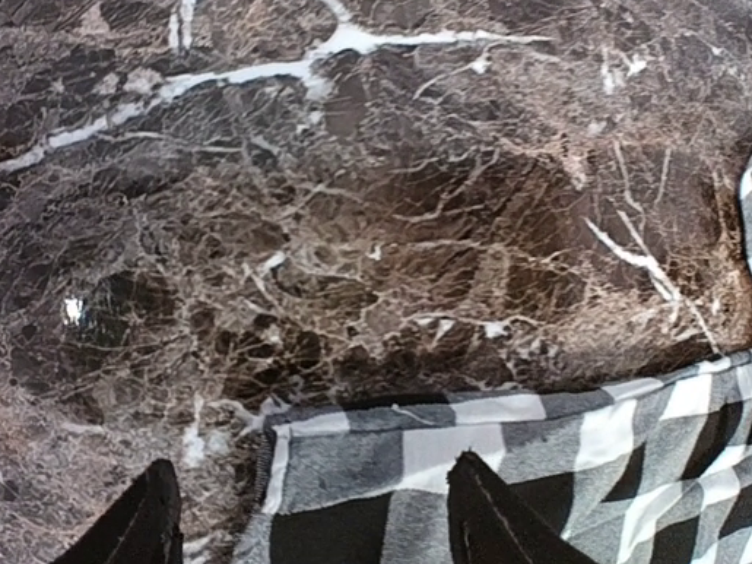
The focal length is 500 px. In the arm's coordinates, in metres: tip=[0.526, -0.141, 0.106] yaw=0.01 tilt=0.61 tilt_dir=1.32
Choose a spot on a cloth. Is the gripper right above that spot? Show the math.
Cloth: pixel (646, 469)
Spot straight below the gripper: (274, 404)
Gap right in the picture: about 0.174 m
Gap up in the picture: about -0.054 m
Picture right, in the arm's axes = (cos(yaw), sin(yaw)) = (cos(0.01), sin(0.01)) = (1.000, 0.010)
Picture up, in the arm's axes = (-sin(yaw), cos(yaw)) = (-0.010, 1.000)
Move = gap right * picture right + gap up * picture up = 0.174 * (1.000, 0.010) + (-0.054) * (-0.010, 1.000) = (0.175, -0.052) m
Goal = tip + move = (0.526, -0.141) + (0.175, -0.052) = (0.701, -0.193) m
Length of the move = sqrt(0.175^2 + (-0.052)^2) = 0.183 m
Lined up (within 0.02 m)? 0.183 >= 0.02, so no
